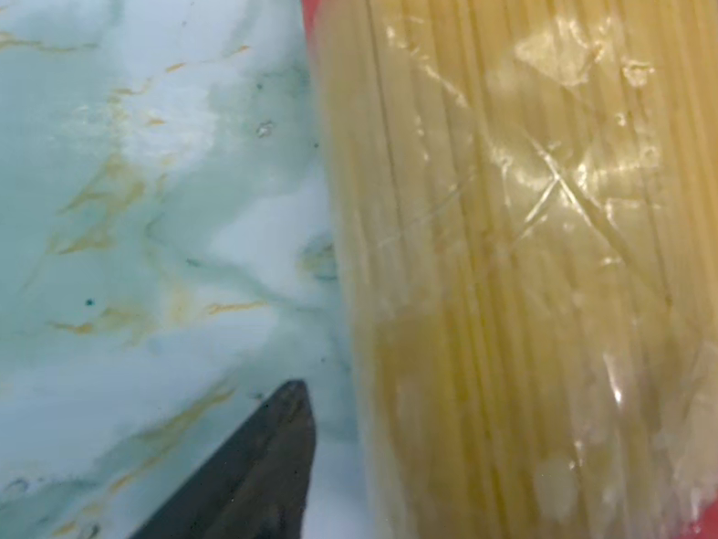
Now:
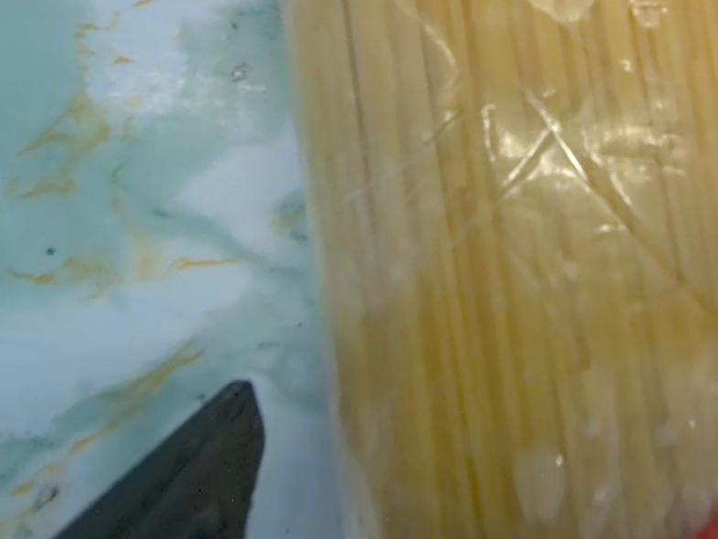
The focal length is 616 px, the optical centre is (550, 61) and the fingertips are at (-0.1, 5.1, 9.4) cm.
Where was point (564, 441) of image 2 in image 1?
[575, 450]
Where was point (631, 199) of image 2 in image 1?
[626, 235]
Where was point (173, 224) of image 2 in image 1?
[205, 272]
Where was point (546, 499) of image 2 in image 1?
[562, 501]
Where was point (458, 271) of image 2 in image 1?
[481, 305]
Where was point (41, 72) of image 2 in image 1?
[79, 136]
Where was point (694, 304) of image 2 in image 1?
[681, 324]
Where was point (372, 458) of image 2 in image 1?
[407, 474]
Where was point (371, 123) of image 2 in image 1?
[402, 179]
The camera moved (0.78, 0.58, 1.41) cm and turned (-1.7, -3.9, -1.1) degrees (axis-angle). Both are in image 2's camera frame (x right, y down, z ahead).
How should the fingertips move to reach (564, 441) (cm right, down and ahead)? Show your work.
Match in image 1: (575, 450)
Lens distortion: small
Corrected for the turn = (575, 450) rotated by (1.7, 3.9, 1.1) degrees = (609, 427)
Disparity in x = 609 - 564 = 45 px
Pixels from centre = 609 - 550 = 59 px
Depth = (focal length × move right - pixels from centre × move ahead) / disparity = (616 × 0.78 - 59 × 1.41) / 45 = (480.48 - 83.19) / 45 = 397.29 / 45 = 8.8 cm
Right of the camera ≈ 0.2 cm
Down from the camera ≈ 5.1 cm
From the fingertips = (right, down, depth) - fingertips = (0.2, 5.1, 8.8) - (-0.1, 5.1, 9.4) = (0.3, 0.0, -0.6) cm
Would closing now pinch that exact spot? yes
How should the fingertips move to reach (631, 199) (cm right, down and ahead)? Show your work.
Match in image 1: (626, 235)
Lens distortion: small
Corrected for the turn = (626, 235) rotated by (1.7, 3.9, 1.1) degrees = (665, 219)
Disparity in x = 665 - 631 = 34 px
Pixels from centre = 665 - 550 = 115 px
Depth = (focal length × move right - pixels from centre × move ahead) / disparity = (616 × 0.78 - 115 × 1.41) / 34 = (480.48 - 162.15) / 34 = 318.33 / 34 = 9.4 cm
Right of the camera = (x - centre x) × depth / focal length = (631 - 550) × 9.4 / 616 = 1.2 cm
Down from the camera = (y - centre y) × depth / focal length = (199 - 61) × 9.4 / 616 = 2.1 cm
From the fingertips = (right, down, depth) - fingertips = (1.2, 2.1, 9.4) - (-0.1, 5.1, 9.4) = (1.3, -3.0, 0.0) cm
Would closing now pinch that exact spot? no
